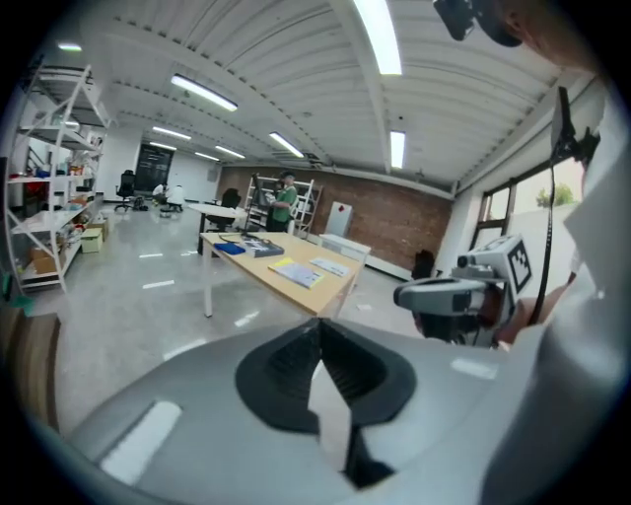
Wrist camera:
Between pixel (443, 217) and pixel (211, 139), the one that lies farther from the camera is pixel (211, 139).
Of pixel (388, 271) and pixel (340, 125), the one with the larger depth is pixel (388, 271).
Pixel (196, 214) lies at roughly 4.1 metres from the camera.
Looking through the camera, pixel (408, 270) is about 3.6 metres away.
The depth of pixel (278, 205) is 2.2 metres.
